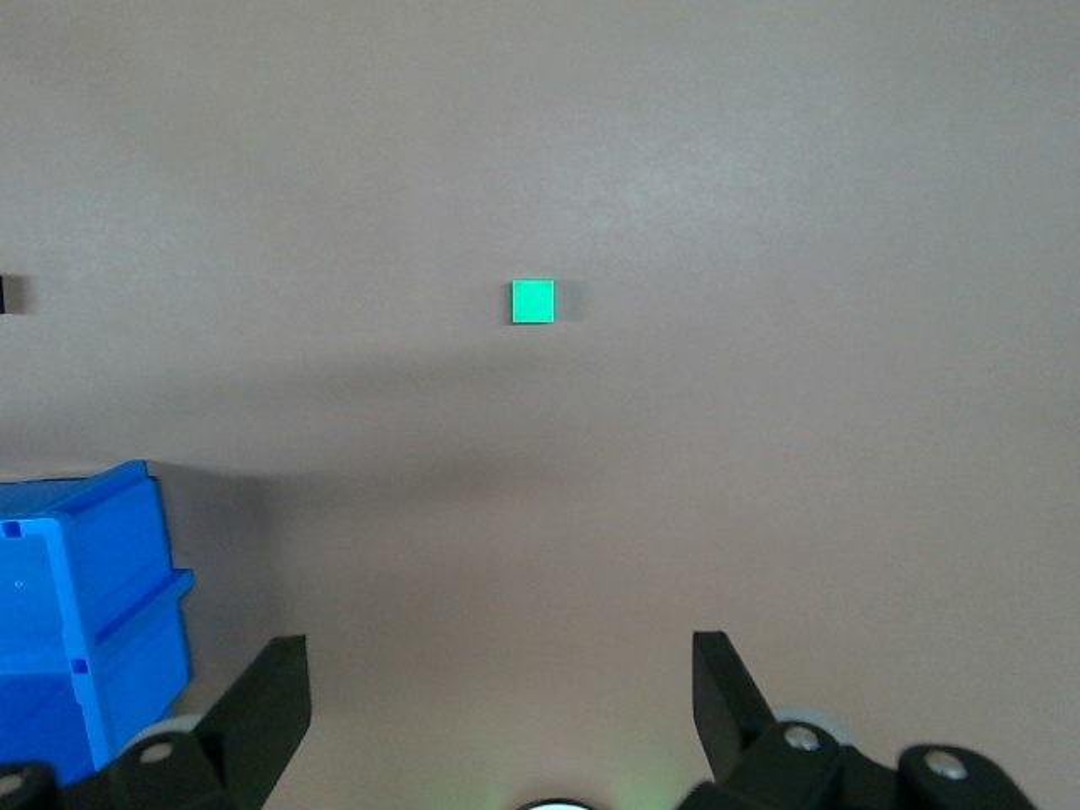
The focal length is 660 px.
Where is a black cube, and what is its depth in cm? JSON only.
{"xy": [0, 296], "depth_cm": 59.1}
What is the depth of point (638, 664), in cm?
65.9
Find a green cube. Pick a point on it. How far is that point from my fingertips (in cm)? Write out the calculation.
Where the fingertips would meet: at (500, 645), depth ≈ 16.4 cm
Green cube: at (535, 302), depth ≈ 55.1 cm
Ahead = object depth − fingertip depth = 55.1 − 16.4 = 38.7 cm
Right of the fingertips ≈ 0.4 cm
Down from the fingertips ≈ -14.8 cm
Total distance = √(ahead² + right² + down²) = √(38.7² + 0.4² + (-14.8)²) = 41.4 cm
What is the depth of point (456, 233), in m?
0.574
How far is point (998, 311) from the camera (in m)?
0.575
